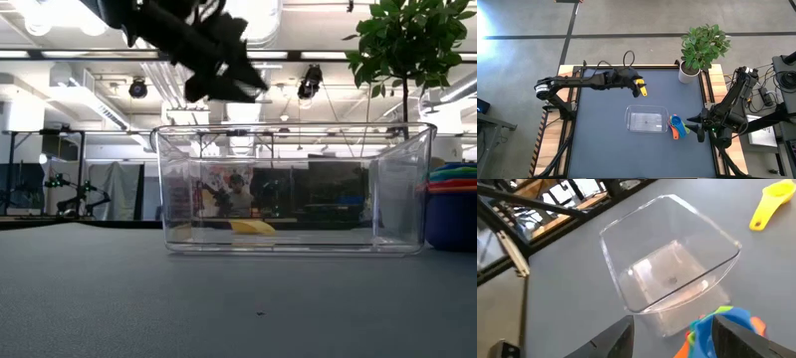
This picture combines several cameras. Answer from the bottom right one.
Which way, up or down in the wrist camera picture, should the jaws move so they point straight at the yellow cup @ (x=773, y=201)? Up
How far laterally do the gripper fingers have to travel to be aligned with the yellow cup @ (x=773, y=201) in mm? 204 mm to the right
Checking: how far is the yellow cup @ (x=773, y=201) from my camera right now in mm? 387 mm
